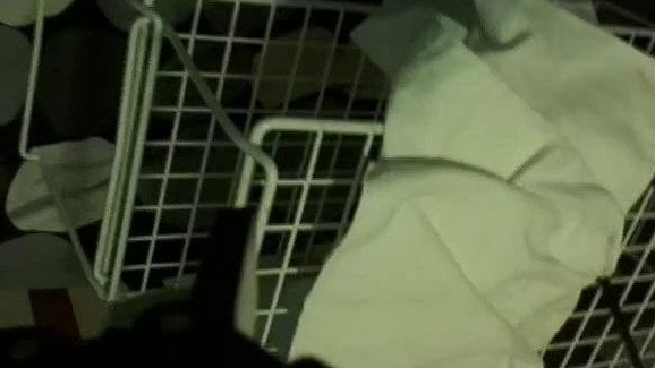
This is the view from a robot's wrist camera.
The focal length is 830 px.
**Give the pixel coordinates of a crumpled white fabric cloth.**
(496, 191)

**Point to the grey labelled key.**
I don't see any grey labelled key in this image.

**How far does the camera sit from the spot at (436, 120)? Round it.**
41 cm

